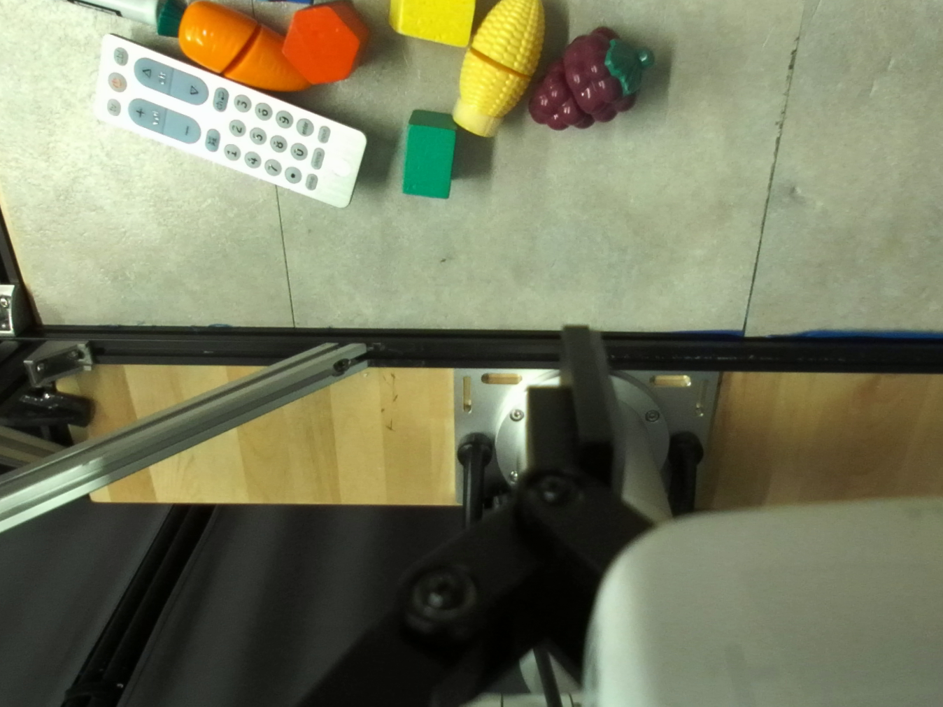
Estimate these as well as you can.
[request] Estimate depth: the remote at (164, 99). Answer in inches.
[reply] Roughly 16.4 in.
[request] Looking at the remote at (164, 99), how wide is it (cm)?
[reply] Probably around 4.6 cm.
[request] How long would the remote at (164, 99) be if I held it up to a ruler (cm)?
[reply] I'd guess 14.9 cm.
